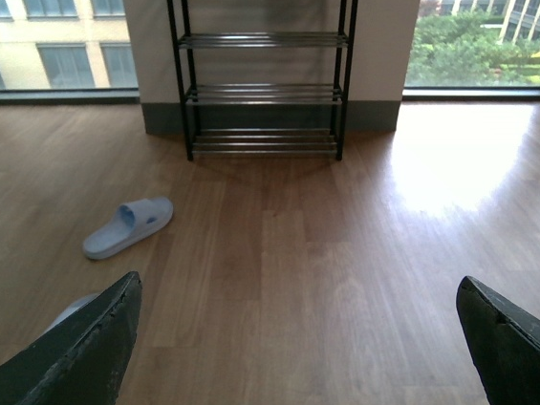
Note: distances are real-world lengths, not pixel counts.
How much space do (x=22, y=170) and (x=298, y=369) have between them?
105.7 centimetres

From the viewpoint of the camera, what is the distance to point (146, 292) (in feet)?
2.510

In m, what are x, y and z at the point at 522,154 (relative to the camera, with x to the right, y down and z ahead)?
(0.843, -0.162, 1.262)

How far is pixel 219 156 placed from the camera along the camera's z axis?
4.156ft

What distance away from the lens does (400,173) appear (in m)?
1.160

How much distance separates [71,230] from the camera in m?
0.930

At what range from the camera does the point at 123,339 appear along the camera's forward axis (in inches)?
3.41

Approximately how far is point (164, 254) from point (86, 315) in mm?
813

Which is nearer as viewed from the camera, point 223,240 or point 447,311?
point 447,311

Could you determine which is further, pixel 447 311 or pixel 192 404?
pixel 447 311

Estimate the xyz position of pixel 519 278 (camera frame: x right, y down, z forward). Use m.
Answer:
(0.523, 0.159, 0.794)

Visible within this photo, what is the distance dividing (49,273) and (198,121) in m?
0.739

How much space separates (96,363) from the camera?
0.076m

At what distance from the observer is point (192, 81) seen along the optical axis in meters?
1.261

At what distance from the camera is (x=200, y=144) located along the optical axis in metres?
1.312

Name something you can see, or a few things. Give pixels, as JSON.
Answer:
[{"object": "pale wall", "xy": [383, 24]}]

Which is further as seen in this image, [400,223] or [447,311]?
[400,223]

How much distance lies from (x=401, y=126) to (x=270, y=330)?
3.473 feet
